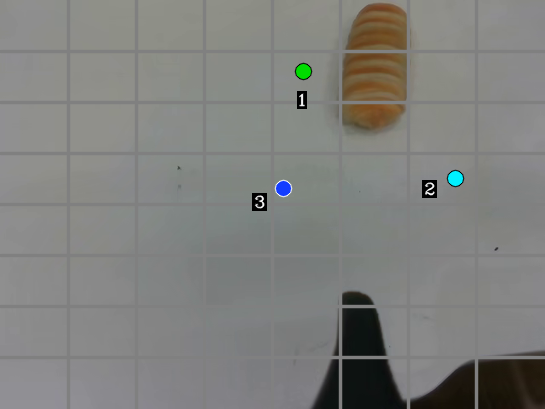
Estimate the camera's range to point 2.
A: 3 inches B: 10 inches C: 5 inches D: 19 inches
D
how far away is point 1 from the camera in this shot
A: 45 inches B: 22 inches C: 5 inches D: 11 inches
B
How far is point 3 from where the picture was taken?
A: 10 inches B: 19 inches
B
